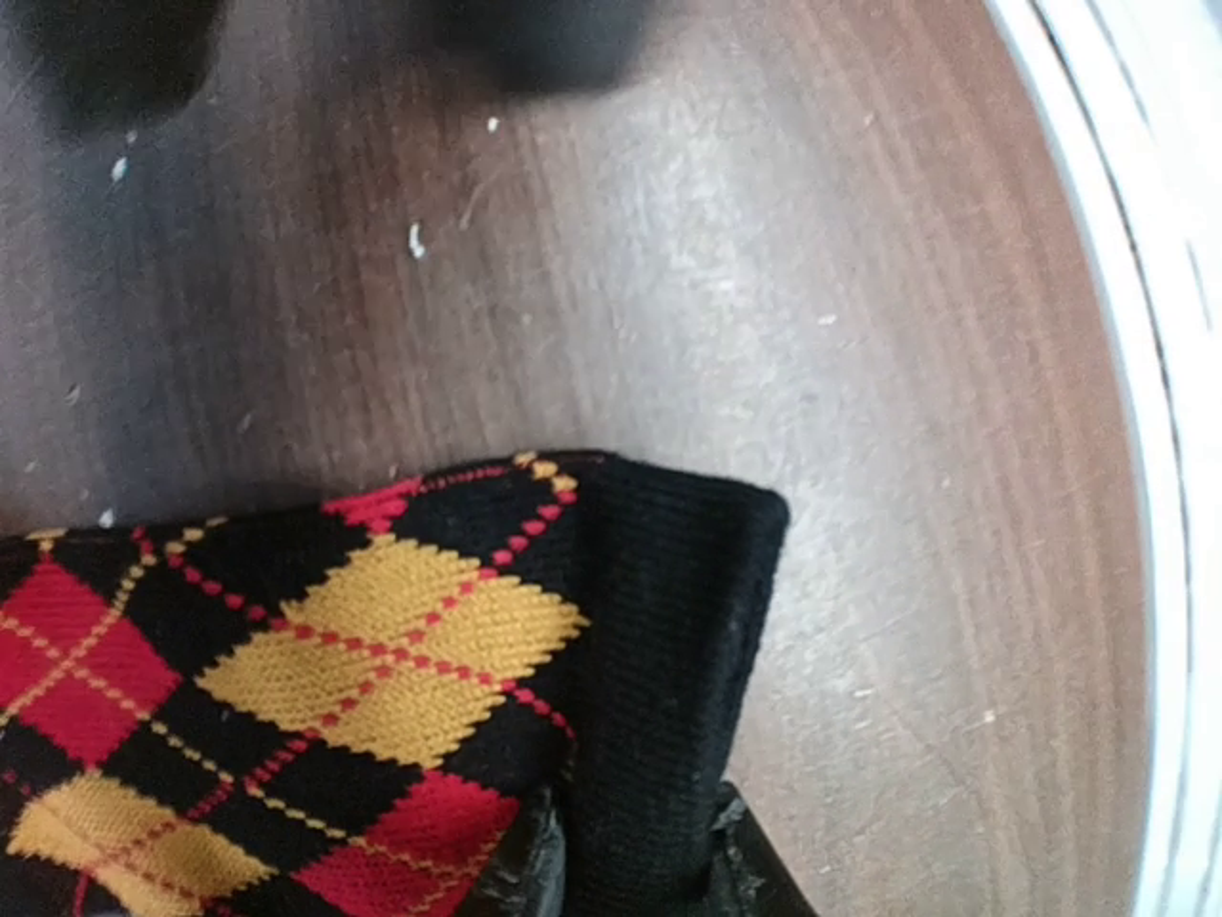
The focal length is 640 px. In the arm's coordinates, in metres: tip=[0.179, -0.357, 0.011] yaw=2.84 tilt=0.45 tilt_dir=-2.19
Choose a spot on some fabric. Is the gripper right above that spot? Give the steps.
Fabric: at (302, 711)
Going straight down, the gripper lands at: (634, 811)
Gap right in the image ~ -0.051 m
Gap up in the image ~ 0.018 m
Image right, in the arm's axes = (cos(yaw), sin(yaw)) = (cos(2.84), sin(2.84)) = (-0.955, 0.297)
Image up, in the arm's axes = (-sin(yaw), cos(yaw)) = (-0.297, -0.955)
Move = gap right * image right + gap up * image up = -0.051 * (-0.955, 0.297) + 0.018 * (-0.297, -0.955) = (0.043, -0.032) m
New position = tip + move = (0.179, -0.357) + (0.043, -0.032) = (0.222, -0.389) m
Distance to move = sqrt(0.043**2 + (-0.032)**2) = 0.054 m
Lined up (within 0.02 m)? 0.054 >= 0.02, so no
